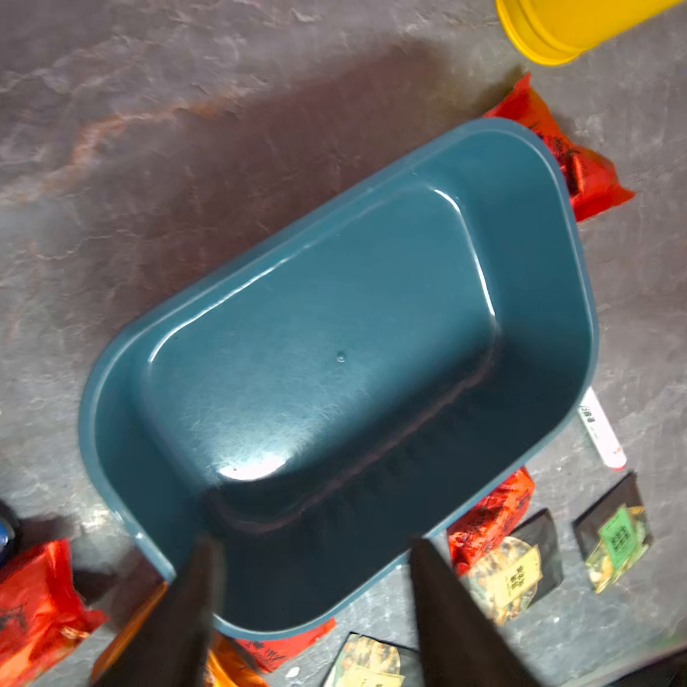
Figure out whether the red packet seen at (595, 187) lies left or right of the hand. For the red packet seen at (595, 187), it's right.
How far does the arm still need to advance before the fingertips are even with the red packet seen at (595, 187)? Approx. 172 millimeters.
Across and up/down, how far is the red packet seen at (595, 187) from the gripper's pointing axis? Move the gripper 161 millimeters right and 62 millimeters up.
